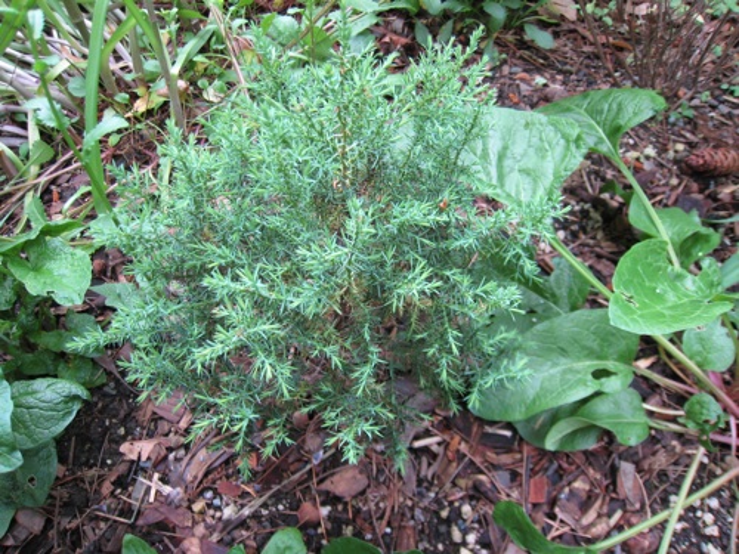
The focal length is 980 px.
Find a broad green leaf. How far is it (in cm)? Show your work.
Location: (563, 367)
Opposite edges: (475, 412), (628, 333)
Apparent size = √((628 − 475)² + (412 − 333)²) = 172 px
True size ≈ 15.5 cm
Depth = focal length × true size / apparent size = 980 × 15.5 / 172 = 88.3 cm
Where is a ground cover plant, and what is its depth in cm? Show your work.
Location: (325, 251)
Opposite edges: (139, 380), (543, 118)
Apparent size = √((543 − 139)² + (380 − 118)²) = 482 px
True size ≈ 36.4 cm
Depth = focal length × true size / apparent size = 980 × 36.4 / 482 = 74.0 cm
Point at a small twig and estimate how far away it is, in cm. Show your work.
Location: (262, 501)
Opposite edges: (210, 539), (334, 448)
Apparent size = √((334 − 210)² + (539 − 448)²) = 154 px
True size ≈ 13.5 cm
Depth = focal length × true size / apparent size = 980 × 13.5 / 154 = 85.9 cm
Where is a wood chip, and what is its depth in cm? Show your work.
Location: (346, 482)
Opposite edges: (318, 489), (365, 477)
Apparent size = √((365 − 318)² + (489 − 477)²) = 49 px
True size ≈ 4.3 cm
Depth = focal length × true size / apparent size = 980 × 4.3 / 49 = 86.0 cm
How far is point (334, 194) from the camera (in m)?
0.74
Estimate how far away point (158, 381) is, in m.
0.77
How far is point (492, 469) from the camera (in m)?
0.89
